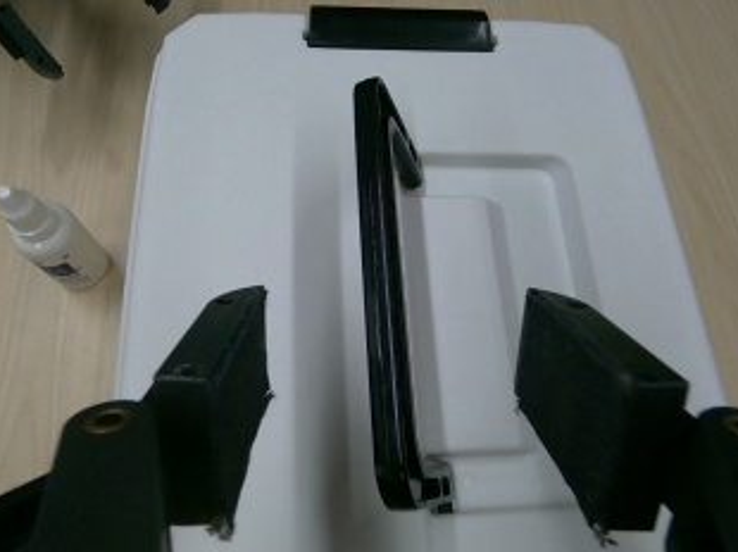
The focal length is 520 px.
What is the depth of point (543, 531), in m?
0.136
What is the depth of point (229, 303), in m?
0.092
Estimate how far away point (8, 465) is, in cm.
26.1
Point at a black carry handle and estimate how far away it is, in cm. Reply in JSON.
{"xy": [415, 477], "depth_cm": 11.1}
